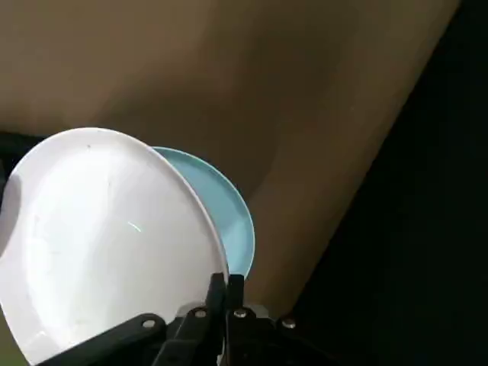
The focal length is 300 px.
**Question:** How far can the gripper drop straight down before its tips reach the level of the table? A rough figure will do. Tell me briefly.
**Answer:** The drop is 21cm.

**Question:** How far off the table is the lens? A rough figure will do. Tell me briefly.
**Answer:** The camera is at 29cm.

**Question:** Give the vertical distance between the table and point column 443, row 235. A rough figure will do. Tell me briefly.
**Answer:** Its height is 19cm.

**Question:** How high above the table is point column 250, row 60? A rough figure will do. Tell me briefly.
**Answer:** It's 0cm up.

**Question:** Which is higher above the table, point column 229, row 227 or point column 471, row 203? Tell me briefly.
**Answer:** Point column 471, row 203 is higher.

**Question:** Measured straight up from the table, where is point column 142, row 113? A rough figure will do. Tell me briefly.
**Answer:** Its height is 0cm.

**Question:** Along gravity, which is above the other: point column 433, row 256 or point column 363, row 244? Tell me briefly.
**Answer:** Point column 433, row 256 is higher.

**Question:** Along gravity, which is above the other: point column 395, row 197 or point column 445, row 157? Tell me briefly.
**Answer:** Point column 445, row 157 is higher.

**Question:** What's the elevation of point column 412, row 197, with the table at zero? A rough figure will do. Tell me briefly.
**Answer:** Its height is 11cm.

